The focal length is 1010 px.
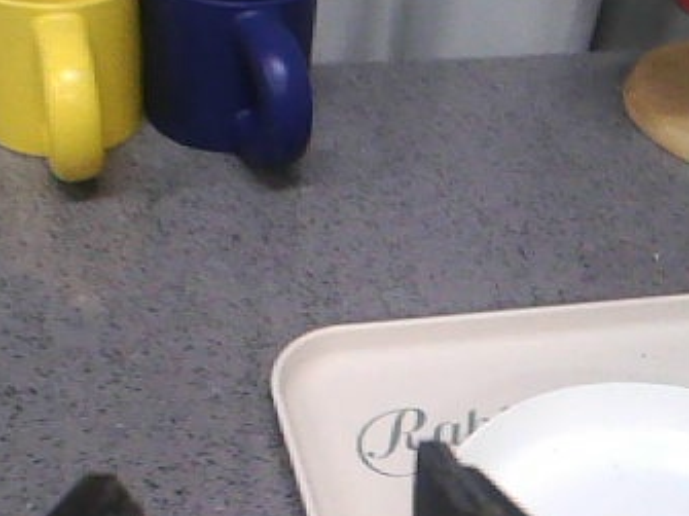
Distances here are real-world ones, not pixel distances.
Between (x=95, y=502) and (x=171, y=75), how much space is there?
424mm

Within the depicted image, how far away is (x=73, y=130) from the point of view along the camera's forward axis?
0.447 m

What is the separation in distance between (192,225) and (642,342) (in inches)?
8.13

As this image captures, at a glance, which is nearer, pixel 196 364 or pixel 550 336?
pixel 196 364

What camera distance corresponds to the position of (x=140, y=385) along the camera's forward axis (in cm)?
38.5

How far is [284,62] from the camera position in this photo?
1.520 feet

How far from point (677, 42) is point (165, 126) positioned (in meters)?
0.349

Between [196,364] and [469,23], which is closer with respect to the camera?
[196,364]

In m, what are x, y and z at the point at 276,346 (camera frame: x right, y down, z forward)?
(-0.028, 0.036, 0.411)

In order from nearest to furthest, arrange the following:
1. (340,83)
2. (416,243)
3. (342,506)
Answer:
(342,506) < (416,243) < (340,83)

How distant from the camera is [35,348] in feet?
1.297

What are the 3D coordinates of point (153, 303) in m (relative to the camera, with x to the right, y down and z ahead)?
(-0.082, 0.019, 0.425)

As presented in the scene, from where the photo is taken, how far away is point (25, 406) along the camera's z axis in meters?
0.371

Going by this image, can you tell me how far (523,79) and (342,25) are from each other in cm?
11.3

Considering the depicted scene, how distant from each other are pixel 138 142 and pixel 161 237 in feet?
0.269

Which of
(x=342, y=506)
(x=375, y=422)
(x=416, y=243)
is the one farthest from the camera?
(x=416, y=243)

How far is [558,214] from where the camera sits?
0.508 meters

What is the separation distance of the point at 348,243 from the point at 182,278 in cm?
8.2

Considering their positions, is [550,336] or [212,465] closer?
[212,465]

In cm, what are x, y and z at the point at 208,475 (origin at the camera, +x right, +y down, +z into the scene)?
(-4.8, 7.8, 35.5)

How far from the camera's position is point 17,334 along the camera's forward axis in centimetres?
40.1

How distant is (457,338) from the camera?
419 mm

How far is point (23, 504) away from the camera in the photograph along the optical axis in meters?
0.335
